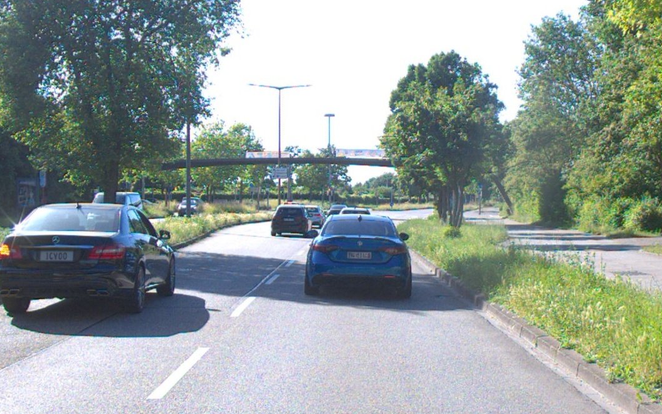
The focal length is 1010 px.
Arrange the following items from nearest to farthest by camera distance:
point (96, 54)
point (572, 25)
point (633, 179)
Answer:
point (96, 54) < point (633, 179) < point (572, 25)

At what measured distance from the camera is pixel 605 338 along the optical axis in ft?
33.1

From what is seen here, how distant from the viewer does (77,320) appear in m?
13.4

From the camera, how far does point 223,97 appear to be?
101 ft

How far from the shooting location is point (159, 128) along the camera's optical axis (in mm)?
32708

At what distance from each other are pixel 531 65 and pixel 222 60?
126 ft

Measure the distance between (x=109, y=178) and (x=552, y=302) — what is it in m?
20.3

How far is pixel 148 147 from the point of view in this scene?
3042cm

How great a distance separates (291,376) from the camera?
31.2 ft

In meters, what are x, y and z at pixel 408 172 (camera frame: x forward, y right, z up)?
(71.90, 5.50, 2.30)

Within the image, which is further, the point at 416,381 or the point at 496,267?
the point at 496,267

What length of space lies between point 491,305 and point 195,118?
18457 millimetres

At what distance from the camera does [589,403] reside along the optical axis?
26.6ft

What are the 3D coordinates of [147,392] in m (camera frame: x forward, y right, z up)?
(8.48, -1.52, -1.47)

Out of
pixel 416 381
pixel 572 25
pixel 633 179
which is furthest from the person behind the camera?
pixel 572 25

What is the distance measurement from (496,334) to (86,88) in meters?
17.8

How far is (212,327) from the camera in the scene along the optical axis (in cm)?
1298

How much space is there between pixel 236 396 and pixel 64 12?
22.1 metres

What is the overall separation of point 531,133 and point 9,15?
1885 inches

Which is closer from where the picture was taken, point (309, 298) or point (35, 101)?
point (309, 298)

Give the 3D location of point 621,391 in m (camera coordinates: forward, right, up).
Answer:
(8.36, 2.42, -1.47)

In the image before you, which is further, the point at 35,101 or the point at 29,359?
the point at 35,101

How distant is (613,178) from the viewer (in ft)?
174
